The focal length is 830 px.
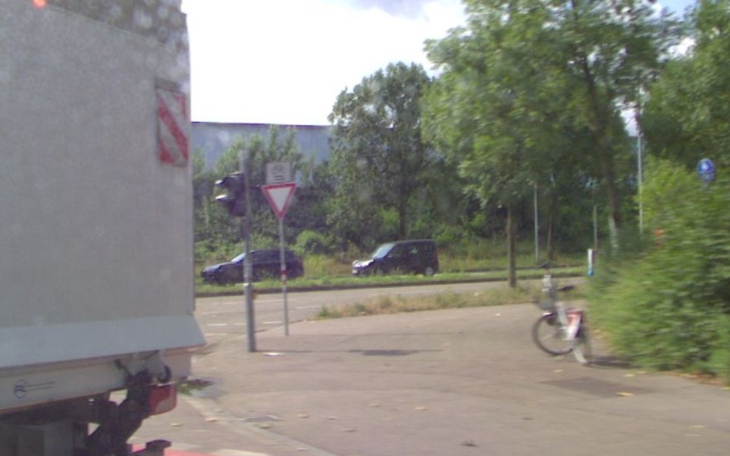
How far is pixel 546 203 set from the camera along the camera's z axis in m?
58.2

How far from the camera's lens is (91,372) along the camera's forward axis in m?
4.57

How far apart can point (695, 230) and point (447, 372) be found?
10.9 ft

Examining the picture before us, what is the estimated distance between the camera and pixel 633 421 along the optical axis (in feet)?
23.8

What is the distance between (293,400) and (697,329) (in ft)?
14.2

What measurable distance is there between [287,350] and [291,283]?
18821 mm

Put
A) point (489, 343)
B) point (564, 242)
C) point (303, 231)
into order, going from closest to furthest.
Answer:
point (489, 343) → point (303, 231) → point (564, 242)

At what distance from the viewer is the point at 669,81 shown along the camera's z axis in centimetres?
2346

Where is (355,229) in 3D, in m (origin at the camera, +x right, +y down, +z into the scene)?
(-0.79, 0.13, 58.88)

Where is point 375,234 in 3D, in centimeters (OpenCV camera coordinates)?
(63, 48, 5863)

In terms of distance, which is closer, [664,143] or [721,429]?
[721,429]

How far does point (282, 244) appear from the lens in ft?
178

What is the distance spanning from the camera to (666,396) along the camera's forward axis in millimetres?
8325

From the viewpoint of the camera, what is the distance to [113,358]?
4662 mm

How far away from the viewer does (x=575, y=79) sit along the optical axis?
53.7 feet

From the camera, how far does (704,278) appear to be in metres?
9.98

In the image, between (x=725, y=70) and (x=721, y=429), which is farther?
(x=725, y=70)

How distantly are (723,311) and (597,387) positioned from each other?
1.43 metres

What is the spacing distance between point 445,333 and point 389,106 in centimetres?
3505

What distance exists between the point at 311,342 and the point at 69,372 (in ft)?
35.8

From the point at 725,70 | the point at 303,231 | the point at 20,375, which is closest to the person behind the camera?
the point at 20,375

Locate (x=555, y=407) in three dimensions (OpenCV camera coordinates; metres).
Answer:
(1.81, 1.66, 8.08)

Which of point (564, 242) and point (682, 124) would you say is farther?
point (564, 242)
